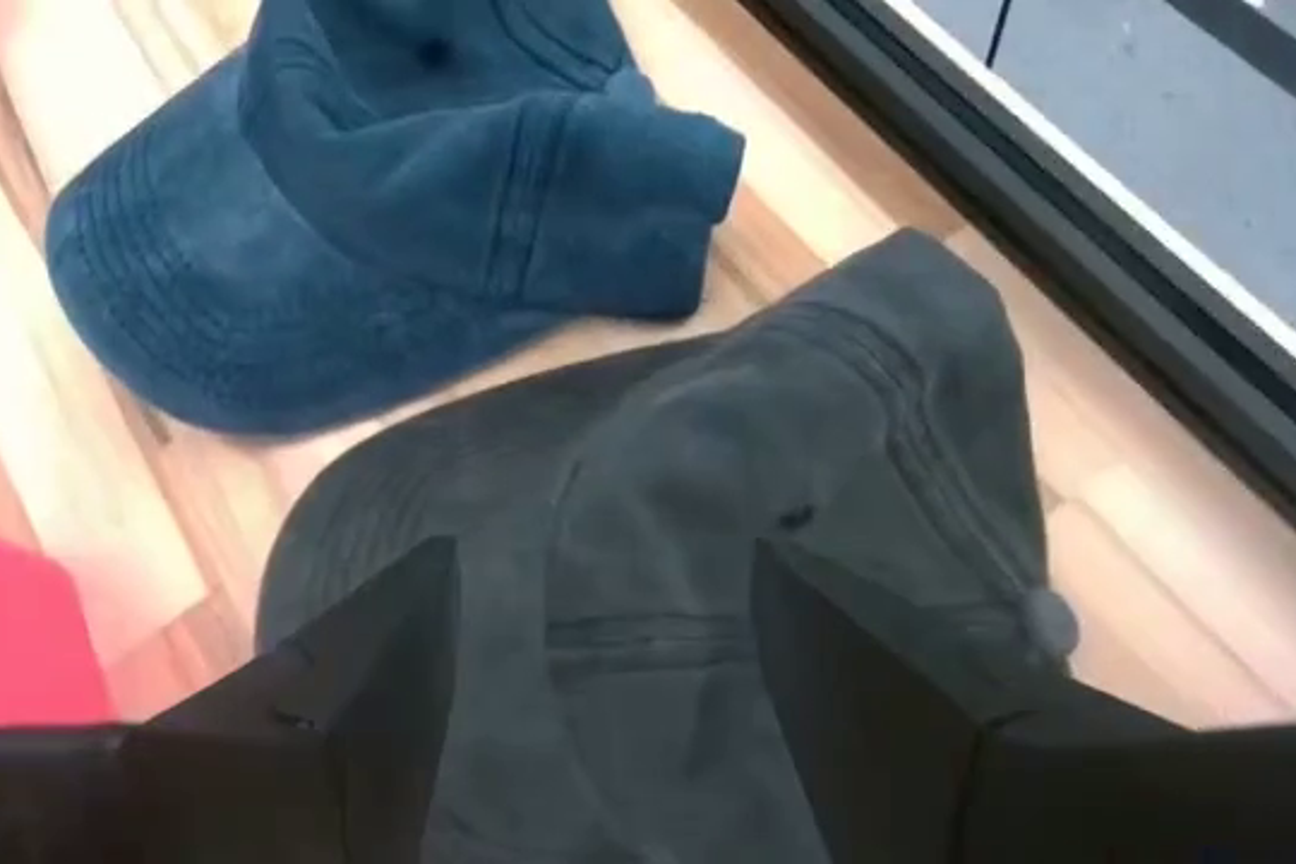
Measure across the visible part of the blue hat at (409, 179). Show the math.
Real size: about 18.0 cm
Endpoints: (55, 292), (659, 100)
Apparent size = sqrt((659 - 55)^2 + (292 - 100)^2) = 634 px
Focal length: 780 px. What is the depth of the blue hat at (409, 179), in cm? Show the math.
Distance from the camera = focal length * real size / apparent size = 780 * 18.0 / 634 = 22.1 cm
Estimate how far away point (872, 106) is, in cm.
24.1
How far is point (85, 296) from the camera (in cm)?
22.5
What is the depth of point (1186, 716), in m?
0.194
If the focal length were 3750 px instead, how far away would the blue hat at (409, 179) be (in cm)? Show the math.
Distance from the camera = focal length * real size / apparent size = 3750 * 18.0 / 634 = 106.5 cm
